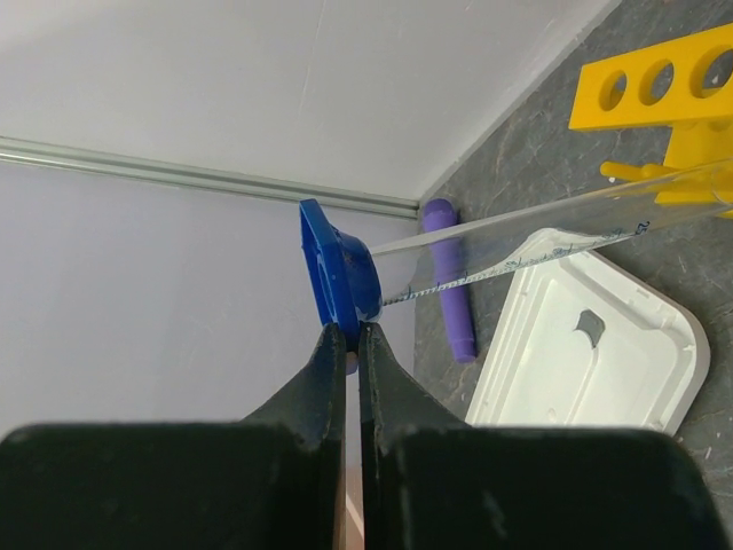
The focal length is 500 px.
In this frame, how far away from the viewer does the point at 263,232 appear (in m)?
0.867

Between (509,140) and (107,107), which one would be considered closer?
(509,140)

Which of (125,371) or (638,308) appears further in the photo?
(125,371)

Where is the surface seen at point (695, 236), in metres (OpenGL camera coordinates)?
(0.211, 0.025, -0.318)

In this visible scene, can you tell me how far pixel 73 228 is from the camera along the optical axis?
0.789 m

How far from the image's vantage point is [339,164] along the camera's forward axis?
0.800m

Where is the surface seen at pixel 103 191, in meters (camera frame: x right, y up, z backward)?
(-0.437, 0.138, -0.813)

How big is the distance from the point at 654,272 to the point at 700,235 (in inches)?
1.63

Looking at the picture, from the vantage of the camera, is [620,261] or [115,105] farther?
[115,105]

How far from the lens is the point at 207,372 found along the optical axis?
793 mm

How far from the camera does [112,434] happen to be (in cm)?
3.3

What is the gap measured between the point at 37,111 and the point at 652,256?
2.601 feet

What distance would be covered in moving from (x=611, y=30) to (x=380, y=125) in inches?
12.56

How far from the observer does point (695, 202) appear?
8.41 inches

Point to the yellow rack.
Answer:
(726,80)

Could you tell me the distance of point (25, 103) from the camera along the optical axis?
0.681 m

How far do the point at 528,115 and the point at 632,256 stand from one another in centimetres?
23.4

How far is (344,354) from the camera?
115mm

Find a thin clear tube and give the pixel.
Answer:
[565,224]
